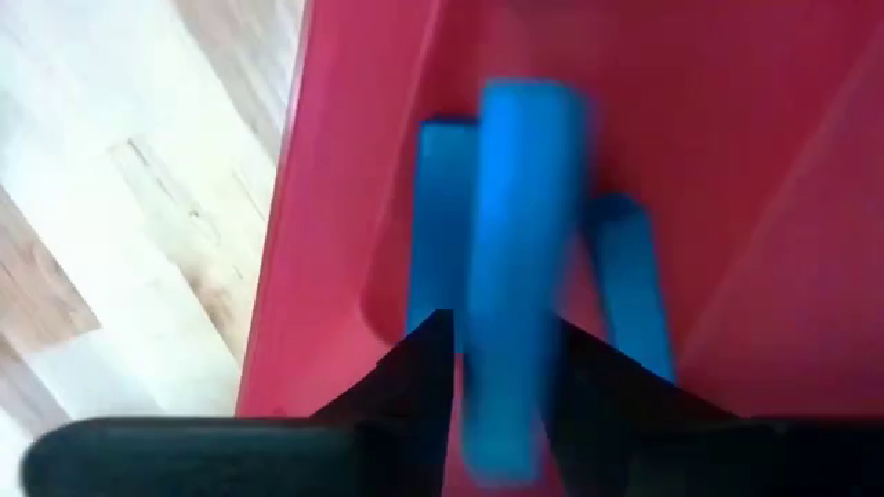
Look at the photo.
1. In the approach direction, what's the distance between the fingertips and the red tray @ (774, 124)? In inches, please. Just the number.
1.2
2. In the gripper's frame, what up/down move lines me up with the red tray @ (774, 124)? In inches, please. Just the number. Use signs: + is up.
1.8
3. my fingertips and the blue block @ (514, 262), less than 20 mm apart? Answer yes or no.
no
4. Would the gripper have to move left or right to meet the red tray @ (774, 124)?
right
